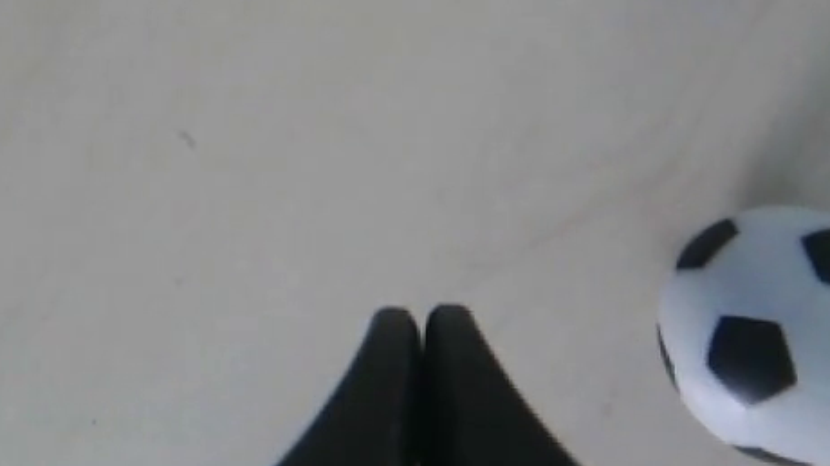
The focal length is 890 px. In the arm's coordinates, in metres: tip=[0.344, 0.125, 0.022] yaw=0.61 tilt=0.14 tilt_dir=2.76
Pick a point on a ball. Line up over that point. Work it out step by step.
Ball: pixel (794, 326)
Where the gripper would land: (436, 282)
Offset right in the image: about 0.046 m
Offset up in the image: about 0.012 m, after correcting for the viewing angle (in raw pixels, the point is below the landing spot)
Image right, in the arm's axes = (cos(yaw), sin(yaw)) = (cos(0.61), sin(0.61)) = (0.820, 0.573)
Image up, in the arm's axes = (-sin(yaw), cos(yaw)) = (-0.573, 0.820)
Move = offset right * image right + offset up * image up = 0.046 * (0.820, 0.573) + 0.012 * (-0.573, 0.820) = (0.031, 0.036) m
New position = tip + move = (0.344, 0.125) + (0.031, 0.036) = (0.375, 0.161) m
Distance to move = sqrt(0.031^2 + 0.036^2) = 0.048 m
Already lined up (within 0.02 m)? 0.048 >= 0.02, so no
